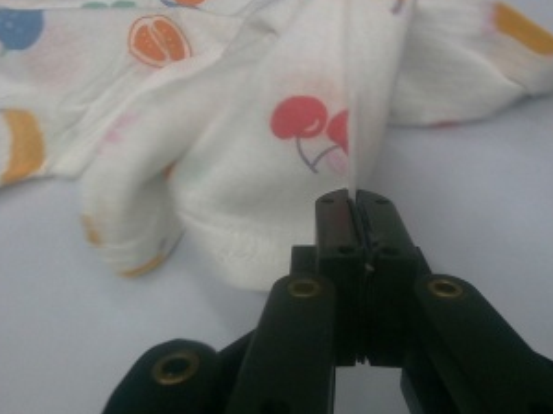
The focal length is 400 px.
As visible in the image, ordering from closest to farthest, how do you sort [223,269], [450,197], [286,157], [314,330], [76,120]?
[314,330] → [286,157] → [223,269] → [450,197] → [76,120]

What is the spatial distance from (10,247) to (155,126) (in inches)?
3.71

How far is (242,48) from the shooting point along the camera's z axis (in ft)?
0.41

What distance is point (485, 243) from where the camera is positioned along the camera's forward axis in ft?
0.47

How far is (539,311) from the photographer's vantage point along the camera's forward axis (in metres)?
0.13

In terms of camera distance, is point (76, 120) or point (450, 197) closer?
point (450, 197)

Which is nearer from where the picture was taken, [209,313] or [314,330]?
[314,330]

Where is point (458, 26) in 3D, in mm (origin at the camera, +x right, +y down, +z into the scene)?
(78, -77, 164)

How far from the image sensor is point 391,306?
7.4 centimetres

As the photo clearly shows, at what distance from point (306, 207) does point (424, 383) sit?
0.06 meters

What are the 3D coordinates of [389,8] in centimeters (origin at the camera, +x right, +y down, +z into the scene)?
(3.2, -5.6, 10.8)

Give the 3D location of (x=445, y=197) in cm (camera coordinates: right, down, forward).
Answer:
(6.7, -0.4, 15.3)

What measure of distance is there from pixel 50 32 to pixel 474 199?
203mm

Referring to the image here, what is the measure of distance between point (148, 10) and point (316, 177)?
14.1cm

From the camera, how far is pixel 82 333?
5.63 inches

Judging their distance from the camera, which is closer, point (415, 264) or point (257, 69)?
point (415, 264)

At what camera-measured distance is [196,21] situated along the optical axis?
19.1 cm

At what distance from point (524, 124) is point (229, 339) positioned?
0.15 metres

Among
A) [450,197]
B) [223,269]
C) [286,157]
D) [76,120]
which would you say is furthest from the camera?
[76,120]

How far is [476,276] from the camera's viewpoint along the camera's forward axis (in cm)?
13.7

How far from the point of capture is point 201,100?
0.374ft

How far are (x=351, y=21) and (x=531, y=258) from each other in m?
0.11

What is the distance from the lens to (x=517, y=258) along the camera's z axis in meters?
0.14
